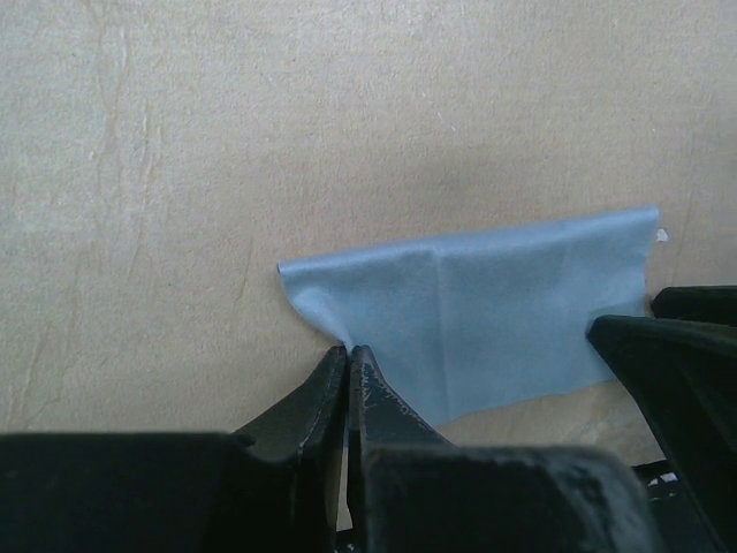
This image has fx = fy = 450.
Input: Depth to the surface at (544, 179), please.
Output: Around 160 millimetres
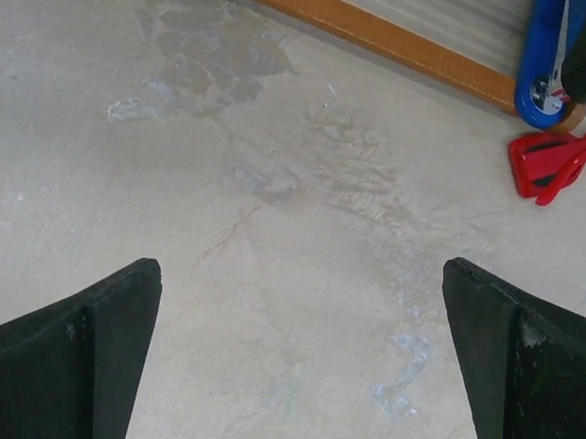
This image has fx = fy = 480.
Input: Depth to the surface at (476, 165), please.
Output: Around 341 millimetres
